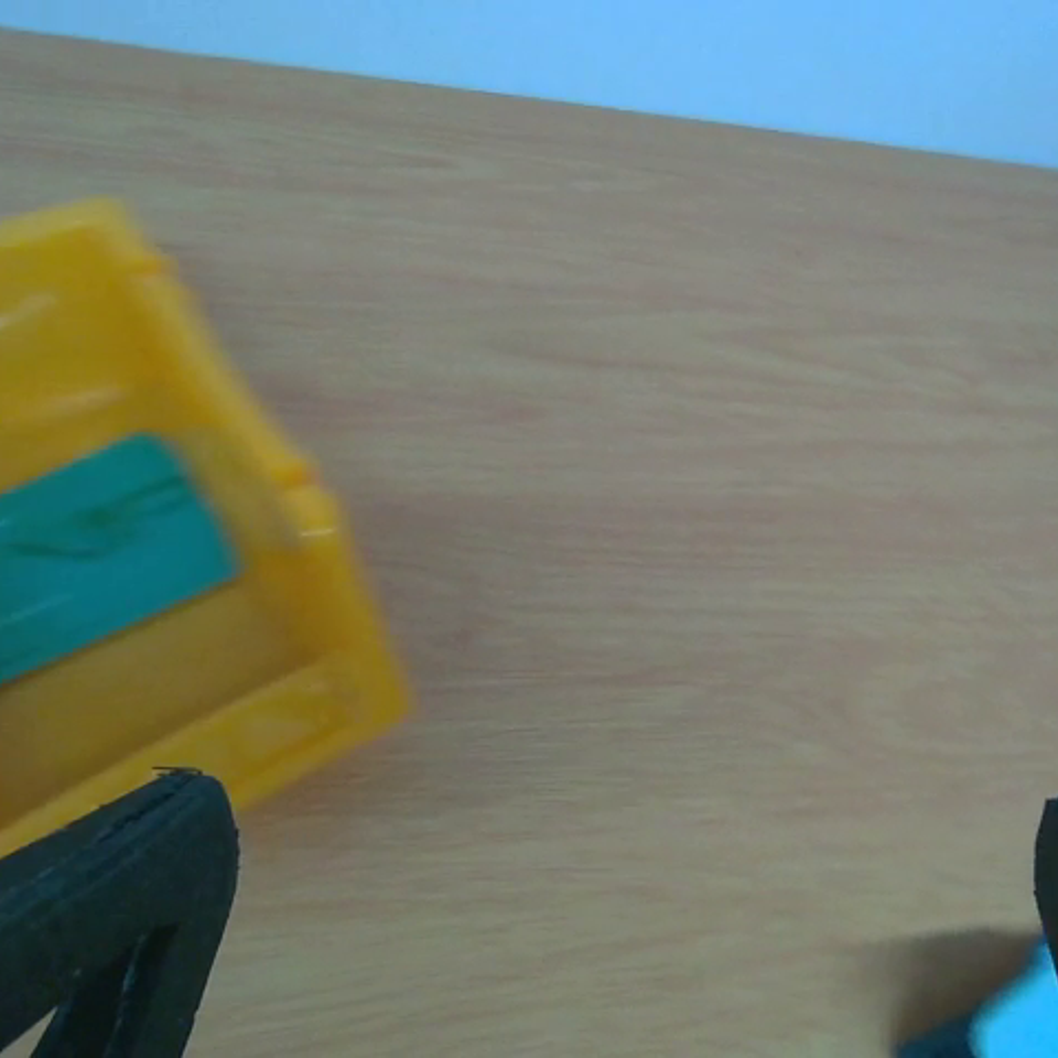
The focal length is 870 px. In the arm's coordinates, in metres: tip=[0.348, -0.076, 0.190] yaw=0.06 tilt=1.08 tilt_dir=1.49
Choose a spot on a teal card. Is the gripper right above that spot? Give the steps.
Teal card: at (76, 563)
Spot straight below the gripper: (475, 1002)
Gap right in the picture ~ -0.142 m
Gap up in the picture ~ 0.118 m
Picture right, in the arm's axes = (cos(yaw), sin(yaw)) = (cos(0.06), sin(0.06)) = (0.998, 0.060)
Picture up, in the arm's axes = (-sin(yaw), cos(yaw)) = (-0.060, 0.998)
Move = gap right * picture right + gap up * picture up = -0.142 * (0.998, 0.060) + 0.118 * (-0.060, 0.998) = (-0.149, 0.109) m
Goal = tip + move = (0.348, -0.076) + (-0.149, 0.109) = (0.199, 0.033) m
Length of the move = sqrt((-0.149)**2 + 0.109**2) = 0.185 m
Lined up (within 0.02 m)? 0.185 >= 0.02, so no
